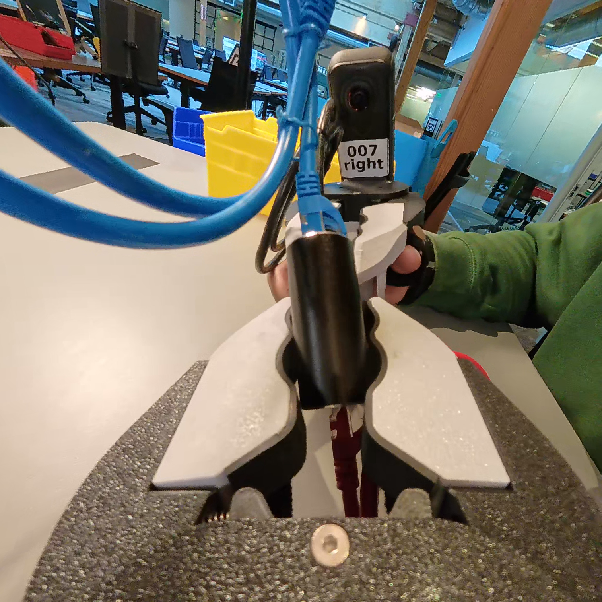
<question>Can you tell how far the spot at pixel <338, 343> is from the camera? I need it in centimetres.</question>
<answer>Around 8.9 cm</answer>
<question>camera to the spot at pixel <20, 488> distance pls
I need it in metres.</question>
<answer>Around 0.150 m</answer>
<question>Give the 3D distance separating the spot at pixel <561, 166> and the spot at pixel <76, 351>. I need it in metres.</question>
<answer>Around 4.256 m</answer>
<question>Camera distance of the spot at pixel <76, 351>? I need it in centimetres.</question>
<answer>Around 22.1 cm</answer>
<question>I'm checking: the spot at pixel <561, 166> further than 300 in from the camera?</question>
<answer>No</answer>
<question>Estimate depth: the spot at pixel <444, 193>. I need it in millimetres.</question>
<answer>Around 1164 mm</answer>
